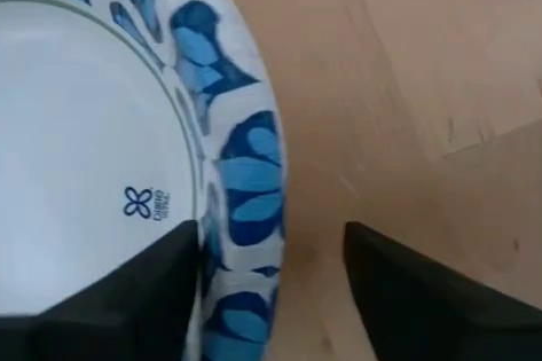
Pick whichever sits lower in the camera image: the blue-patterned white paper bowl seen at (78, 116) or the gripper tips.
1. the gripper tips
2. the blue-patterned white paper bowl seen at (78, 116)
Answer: 1
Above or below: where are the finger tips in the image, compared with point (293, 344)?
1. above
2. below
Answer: 1
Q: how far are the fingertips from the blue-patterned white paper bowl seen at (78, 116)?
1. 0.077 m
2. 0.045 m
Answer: 1
